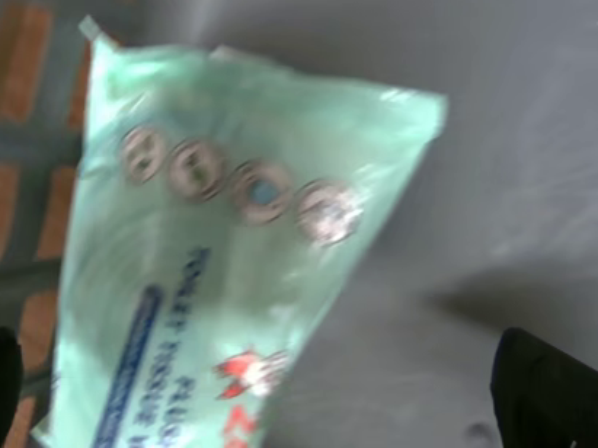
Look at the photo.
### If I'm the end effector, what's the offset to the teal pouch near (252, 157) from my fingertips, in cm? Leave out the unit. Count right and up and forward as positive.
0.2, 3.5, 1.9

